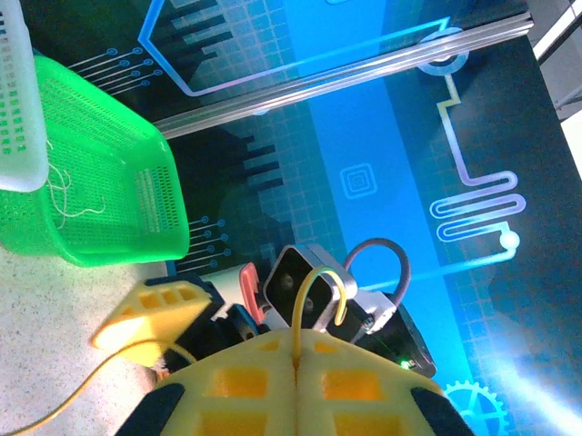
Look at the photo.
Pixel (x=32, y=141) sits 15 in from the camera.
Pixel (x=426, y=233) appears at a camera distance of 31 in.
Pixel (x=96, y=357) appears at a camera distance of 21 in.
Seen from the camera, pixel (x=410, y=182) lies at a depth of 32 in.
